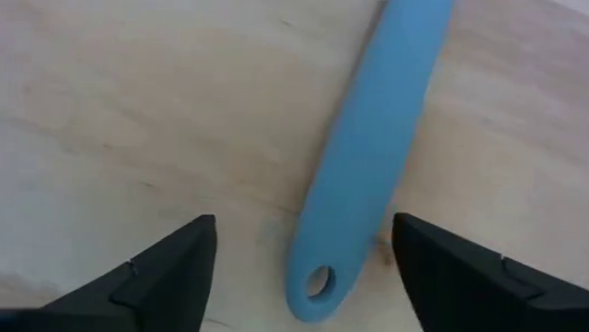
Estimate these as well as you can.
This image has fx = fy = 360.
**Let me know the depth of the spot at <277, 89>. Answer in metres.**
0.106 m

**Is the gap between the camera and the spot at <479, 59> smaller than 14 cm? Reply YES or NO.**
YES

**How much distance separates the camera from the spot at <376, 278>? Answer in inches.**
4.5 in

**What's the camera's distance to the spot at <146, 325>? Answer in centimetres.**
5.8 cm

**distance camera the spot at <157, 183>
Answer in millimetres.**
104 mm

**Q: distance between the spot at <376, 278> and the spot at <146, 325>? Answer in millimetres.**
76 mm

